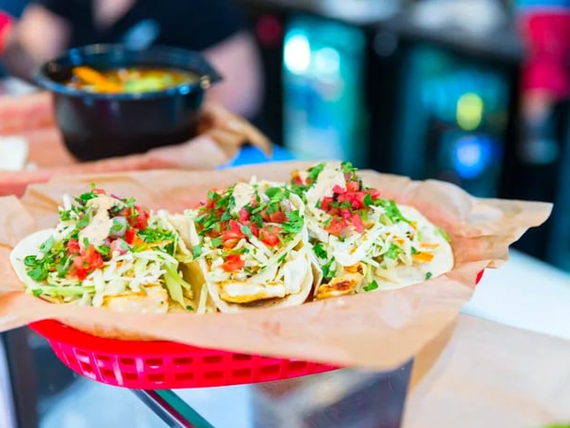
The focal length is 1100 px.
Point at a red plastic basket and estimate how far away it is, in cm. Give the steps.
Location: (164, 360)
Endpoints: (33, 327), (479, 278)
Size in pixels = √((479 − 33)² + (327 − 278)²) = 449 px
True size ≈ 23.4 cm
Distance = focal length × true size ÷ size in pixels = 1100 × 23.4 ÷ 449 = 57.3 cm
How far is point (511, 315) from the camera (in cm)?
64.0
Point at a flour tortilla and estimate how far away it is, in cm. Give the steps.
Location: (109, 300)
Endpoints: (11, 253), (212, 310)
Size in pixels = √((212 − 11)² + (310 − 253)²) = 209 px
True size ≈ 11.4 cm
Distance = focal length × true size ÷ size in pixels = 1100 × 11.4 ÷ 209 = 60.0 cm
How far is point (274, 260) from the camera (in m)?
0.615
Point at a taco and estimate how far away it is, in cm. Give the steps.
Location: (106, 258)
Endpoints: (16, 247), (190, 258)
Size in pixels = √((190 − 16)² + (258 − 247)²) = 174 px
True size ≈ 9.8 cm
Distance = focal length × true size ÷ size in pixels = 1100 × 9.8 ÷ 174 = 62.0 cm
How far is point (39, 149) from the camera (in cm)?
91.3
